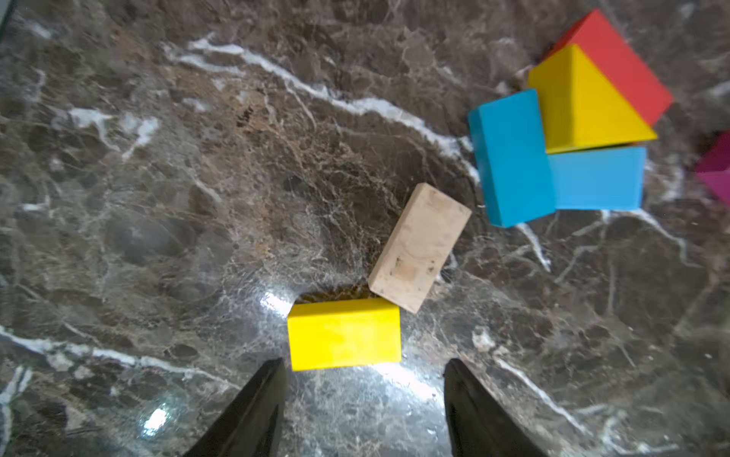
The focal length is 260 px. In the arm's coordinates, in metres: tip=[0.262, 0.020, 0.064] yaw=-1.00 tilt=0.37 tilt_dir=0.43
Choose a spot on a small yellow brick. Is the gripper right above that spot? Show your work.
Small yellow brick: at (343, 334)
Going straight down, the gripper lands at: (358, 320)
Error right in the image: about -0.008 m
Error up in the image: about -0.007 m
Image right, in the arm's axes = (cos(yaw), sin(yaw)) = (cos(-1.00), sin(-1.00)) = (0.540, -0.841)
Image up, in the arm's axes = (-sin(yaw), cos(yaw)) = (0.841, 0.540)
Move = error right * image right + error up * image up = -0.008 * (0.540, -0.841) + (-0.007) * (0.841, 0.540) = (-0.010, 0.003) m
Target = tip + move = (0.262, 0.020) + (-0.010, 0.003) = (0.252, 0.023) m
Length of the move = sqrt((-0.010)^2 + 0.003^2) = 0.010 m
Lined up (within 0.02 m)? 0.010 < 0.02, so yes
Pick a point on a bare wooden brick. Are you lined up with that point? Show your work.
Bare wooden brick: at (420, 246)
Going straight down, the gripper lands at: (358, 320)
Error right in the image: about 0.032 m
Error up in the image: about 0.037 m
Image right, in the arm's axes = (cos(yaw), sin(yaw)) = (cos(-1.00), sin(-1.00)) = (0.540, -0.841)
Image up, in the arm's axes = (-sin(yaw), cos(yaw)) = (0.841, 0.540)
Move = error right * image right + error up * image up = 0.032 * (0.540, -0.841) + 0.037 * (0.841, 0.540) = (0.048, -0.007) m
Target = tip + move = (0.262, 0.020) + (0.048, -0.007) = (0.310, 0.013) m
Length of the move = sqrt(0.048^2 + (-0.007)^2) = 0.049 m
Lined up (within 0.02 m)? 0.049 >= 0.02, so no
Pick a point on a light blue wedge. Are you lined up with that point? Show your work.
Light blue wedge: at (596, 178)
Going straight down, the gripper lands at: (358, 320)
Error right in the image: about 0.122 m
Error up in the image: about 0.069 m
Image right, in the arm's axes = (cos(yaw), sin(yaw)) = (cos(-1.00), sin(-1.00)) = (0.540, -0.841)
Image up, in the arm's axes = (-sin(yaw), cos(yaw)) = (0.841, 0.540)
Move = error right * image right + error up * image up = 0.122 * (0.540, -0.841) + 0.069 * (0.841, 0.540) = (0.124, -0.065) m
Target = tip + move = (0.262, 0.020) + (0.124, -0.065) = (0.386, -0.045) m
Length of the move = sqrt(0.124^2 + (-0.065)^2) = 0.140 m
Lined up (within 0.02 m)? 0.140 >= 0.02, so no
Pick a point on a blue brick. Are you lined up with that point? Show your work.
Blue brick: at (511, 158)
Going straight down, the gripper lands at: (358, 320)
Error right in the image: about 0.078 m
Error up in the image: about 0.078 m
Image right, in the arm's axes = (cos(yaw), sin(yaw)) = (cos(-1.00), sin(-1.00)) = (0.540, -0.841)
Image up, in the arm's axes = (-sin(yaw), cos(yaw)) = (0.841, 0.540)
Move = error right * image right + error up * image up = 0.078 * (0.540, -0.841) + 0.078 * (0.841, 0.540) = (0.108, -0.023) m
Target = tip + move = (0.262, 0.020) + (0.108, -0.023) = (0.370, -0.003) m
Length of the move = sqrt(0.108^2 + (-0.023)^2) = 0.110 m
Lined up (within 0.02 m)? 0.110 >= 0.02, so no
